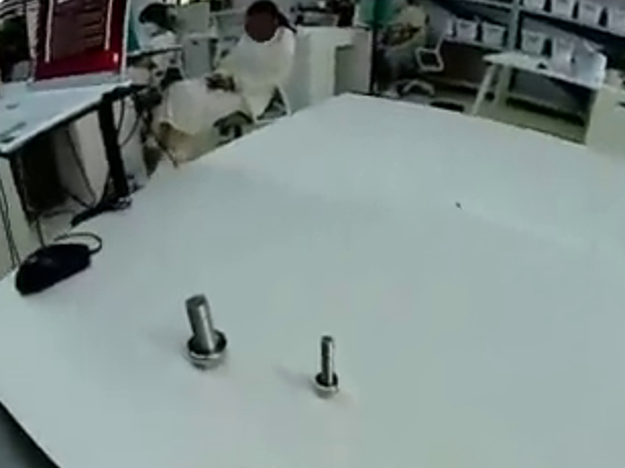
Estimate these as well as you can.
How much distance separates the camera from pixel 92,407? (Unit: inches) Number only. 12.7
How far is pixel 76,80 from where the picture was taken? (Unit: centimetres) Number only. 70.7
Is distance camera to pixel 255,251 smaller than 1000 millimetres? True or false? True.
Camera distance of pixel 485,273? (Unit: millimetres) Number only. 484
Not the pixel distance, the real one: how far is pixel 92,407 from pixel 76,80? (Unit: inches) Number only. 25.6
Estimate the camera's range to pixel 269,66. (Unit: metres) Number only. 2.419
